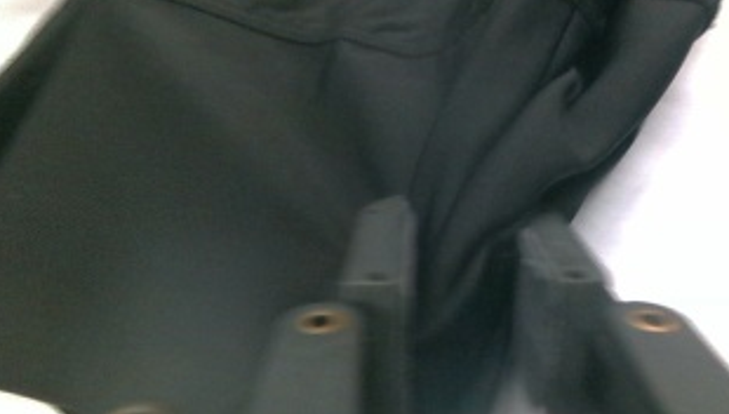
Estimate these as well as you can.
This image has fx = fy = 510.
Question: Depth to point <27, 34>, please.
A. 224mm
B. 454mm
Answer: A

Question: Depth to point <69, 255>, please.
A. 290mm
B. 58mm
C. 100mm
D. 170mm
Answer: D

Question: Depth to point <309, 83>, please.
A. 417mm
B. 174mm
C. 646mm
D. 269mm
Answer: B

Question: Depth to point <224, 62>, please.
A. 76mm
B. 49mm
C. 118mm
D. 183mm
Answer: D

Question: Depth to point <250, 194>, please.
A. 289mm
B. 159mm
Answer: B

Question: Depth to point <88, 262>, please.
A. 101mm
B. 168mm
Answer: B

